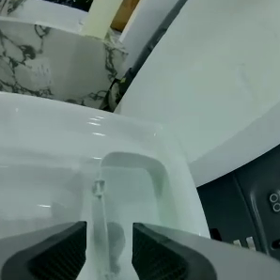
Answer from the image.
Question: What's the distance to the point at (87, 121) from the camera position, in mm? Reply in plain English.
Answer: The depth of the point at (87, 121) is 136 mm.

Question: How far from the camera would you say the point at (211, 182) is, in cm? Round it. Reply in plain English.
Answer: Seen from the camera, the point at (211, 182) lies at a depth of 40 cm.

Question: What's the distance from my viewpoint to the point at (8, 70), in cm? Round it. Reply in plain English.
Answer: Along the camera's viewing axis, the point at (8, 70) is 24 cm out.

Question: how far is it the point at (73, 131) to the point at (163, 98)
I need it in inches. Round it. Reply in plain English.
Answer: The segment joining the point at (73, 131) and the point at (163, 98) has a length of 6 in.

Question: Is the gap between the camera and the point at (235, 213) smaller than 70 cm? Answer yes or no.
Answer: Yes.

